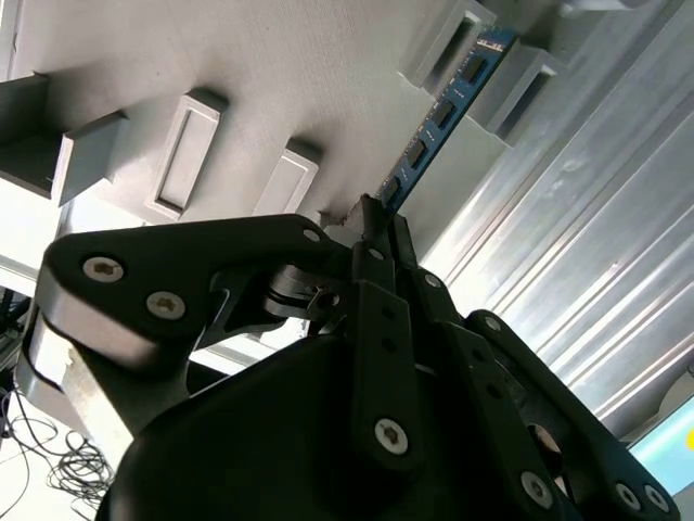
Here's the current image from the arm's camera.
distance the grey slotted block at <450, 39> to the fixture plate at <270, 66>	7.5 centimetres
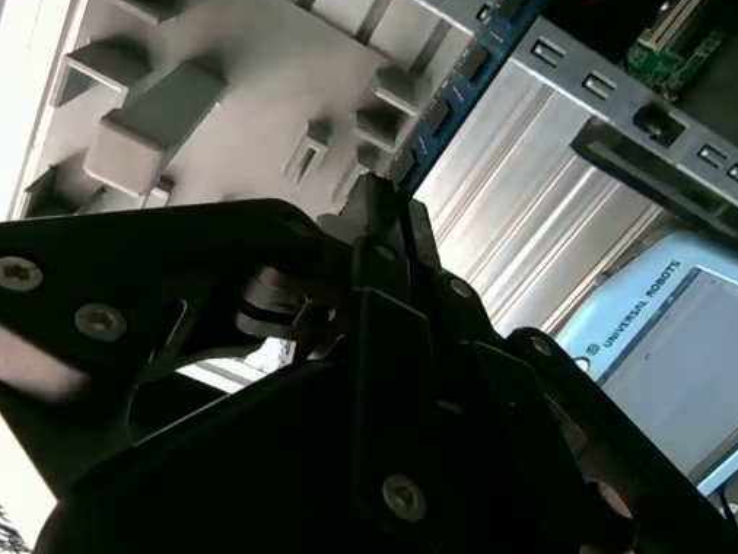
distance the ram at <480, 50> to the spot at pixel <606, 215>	29.6 centimetres
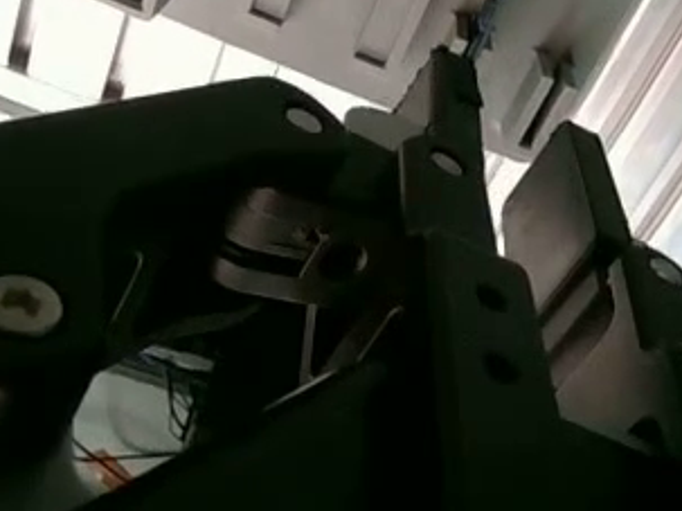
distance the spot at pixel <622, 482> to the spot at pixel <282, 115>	5.9 centimetres
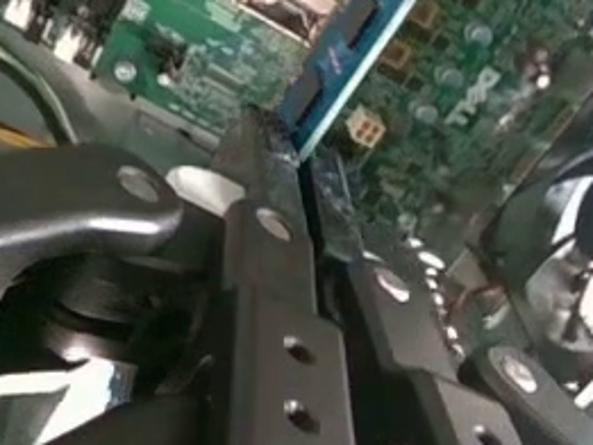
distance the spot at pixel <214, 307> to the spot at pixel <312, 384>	1.8 centimetres
